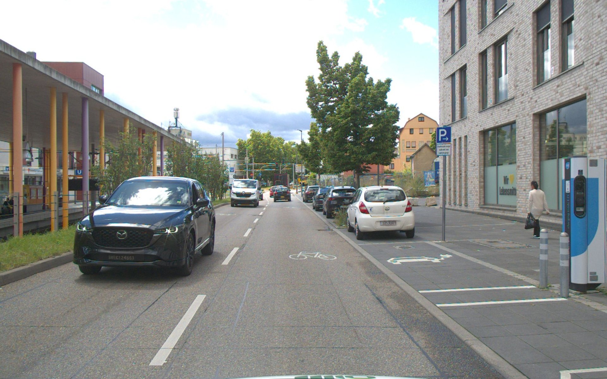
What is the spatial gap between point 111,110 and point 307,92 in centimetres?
1245

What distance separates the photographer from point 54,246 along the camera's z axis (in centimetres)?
1074

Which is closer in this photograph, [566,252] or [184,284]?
[566,252]

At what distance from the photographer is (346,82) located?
2120 centimetres

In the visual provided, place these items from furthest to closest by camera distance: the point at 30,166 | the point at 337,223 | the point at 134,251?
the point at 30,166 > the point at 337,223 > the point at 134,251

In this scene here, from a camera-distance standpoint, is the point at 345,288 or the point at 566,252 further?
the point at 345,288

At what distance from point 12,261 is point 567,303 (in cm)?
850

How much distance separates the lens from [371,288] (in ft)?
26.3

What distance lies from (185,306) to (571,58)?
14.3 metres

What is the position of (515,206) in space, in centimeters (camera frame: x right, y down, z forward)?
(813, 73, 2004)

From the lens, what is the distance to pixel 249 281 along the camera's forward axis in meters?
8.43

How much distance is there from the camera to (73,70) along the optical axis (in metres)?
63.1

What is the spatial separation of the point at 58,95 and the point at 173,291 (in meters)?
18.7

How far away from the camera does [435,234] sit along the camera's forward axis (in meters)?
15.6

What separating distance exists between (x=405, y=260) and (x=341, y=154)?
9176mm

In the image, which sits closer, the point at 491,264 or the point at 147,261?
the point at 147,261

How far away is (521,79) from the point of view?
1890 centimetres

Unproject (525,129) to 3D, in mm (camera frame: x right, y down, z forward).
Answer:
(7895, -1977, 18541)

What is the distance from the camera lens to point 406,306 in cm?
683

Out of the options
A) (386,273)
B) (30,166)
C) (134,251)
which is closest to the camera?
(134,251)

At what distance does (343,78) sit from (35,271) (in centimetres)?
1462

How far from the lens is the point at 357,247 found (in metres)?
13.1

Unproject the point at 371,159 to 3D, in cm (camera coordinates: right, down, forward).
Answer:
(234, -94, 1884)
